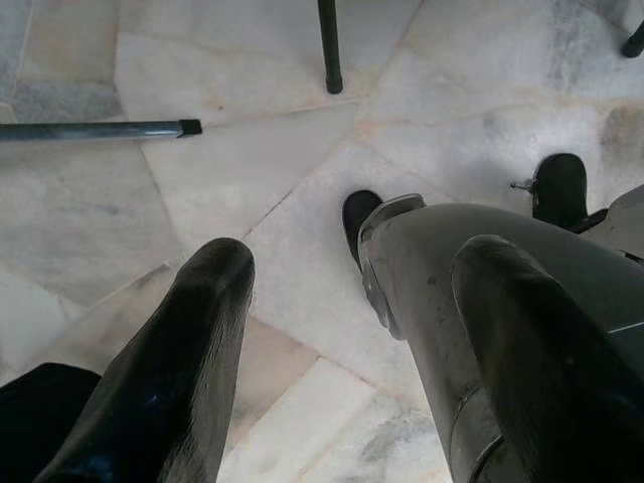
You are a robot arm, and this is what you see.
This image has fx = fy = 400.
* **depth of the spot at pixel (571, 317) (mm):** 67
* **the spot at pixel (413, 459) z-depth (mm):** 644
* **more distant of the spot at pixel (367, 340) / the spot at pixel (617, 215):** spot at pixel (367, 340)
* **farther target (the spot at pixel (262, 215), the spot at pixel (209, 363)):** spot at pixel (262, 215)
* **the spot at pixel (199, 94) depth estimate (mm):** 572
